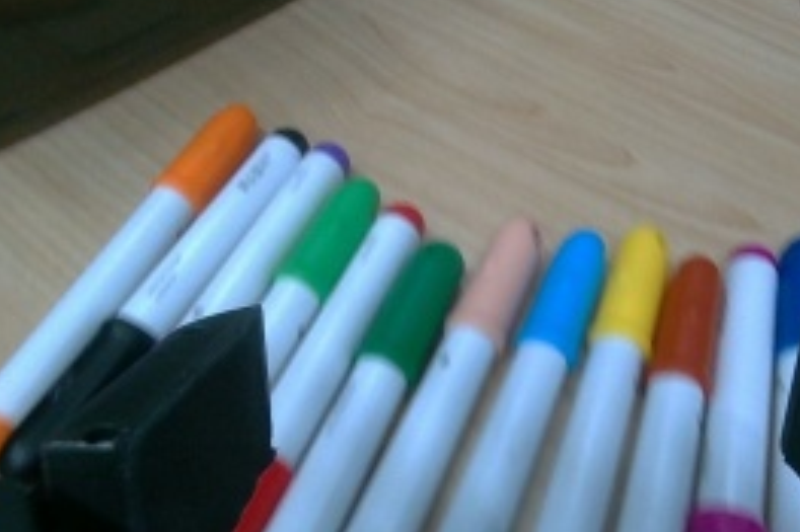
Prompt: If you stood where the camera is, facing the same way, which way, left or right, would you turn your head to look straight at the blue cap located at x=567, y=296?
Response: right

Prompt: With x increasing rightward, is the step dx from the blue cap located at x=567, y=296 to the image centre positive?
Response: no

